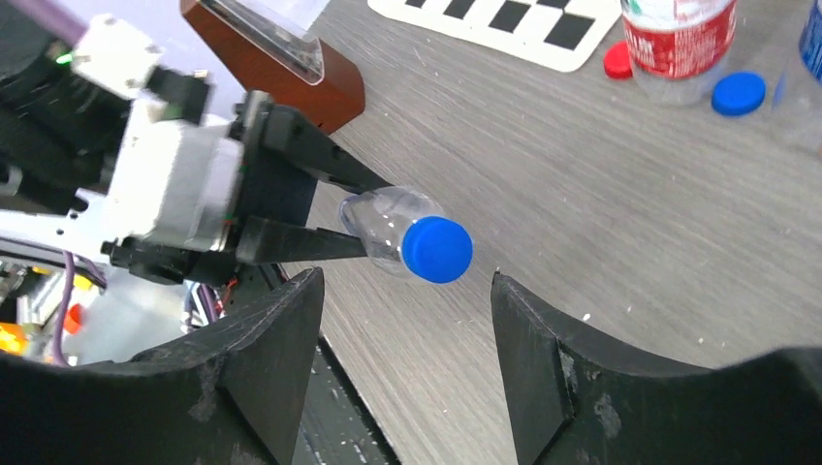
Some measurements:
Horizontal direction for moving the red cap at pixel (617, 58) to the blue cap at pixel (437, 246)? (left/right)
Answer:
left
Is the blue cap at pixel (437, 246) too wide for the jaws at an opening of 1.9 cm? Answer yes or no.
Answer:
Yes
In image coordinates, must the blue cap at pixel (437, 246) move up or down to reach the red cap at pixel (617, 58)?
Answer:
up
